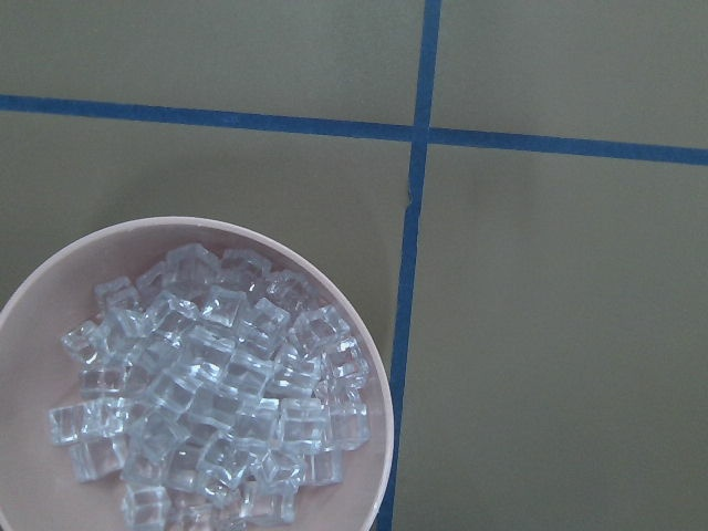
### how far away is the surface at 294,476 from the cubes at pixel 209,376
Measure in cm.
7.3

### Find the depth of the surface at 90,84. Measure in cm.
32.7

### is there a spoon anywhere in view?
No, there's no spoon in view.

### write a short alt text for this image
A round container of clear, ice-like pieces sits on a flat surface marked with crossing blue lines.

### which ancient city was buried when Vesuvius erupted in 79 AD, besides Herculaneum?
Pompeii

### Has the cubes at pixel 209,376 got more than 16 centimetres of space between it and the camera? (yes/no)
yes

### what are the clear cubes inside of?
The clear cubes are in a pale pink bowl.

